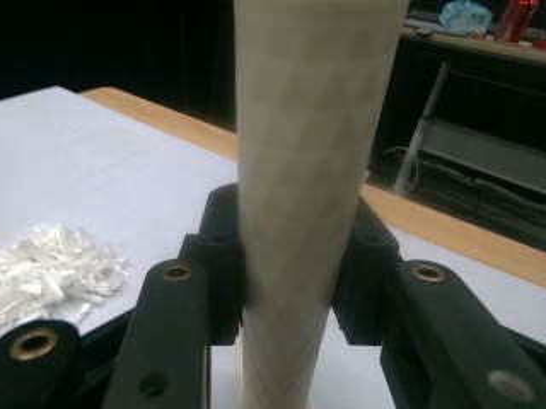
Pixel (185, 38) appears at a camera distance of 56.6 inches.
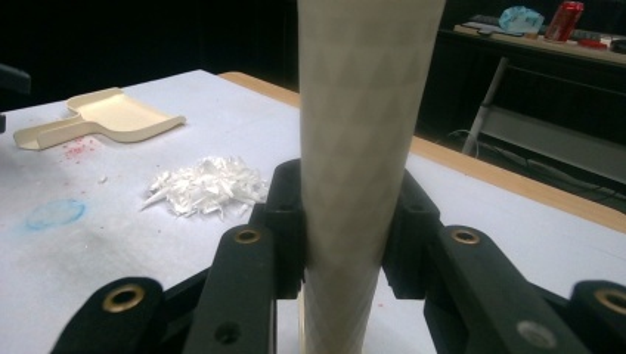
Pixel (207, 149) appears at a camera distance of 17.5 inches.
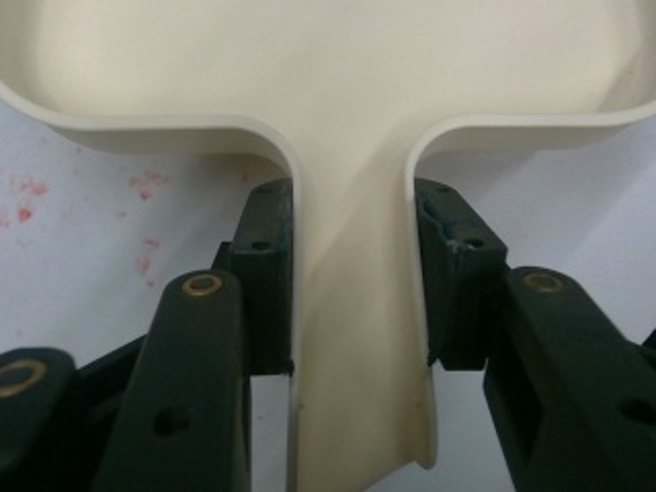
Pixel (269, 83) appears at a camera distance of 4.6 inches.
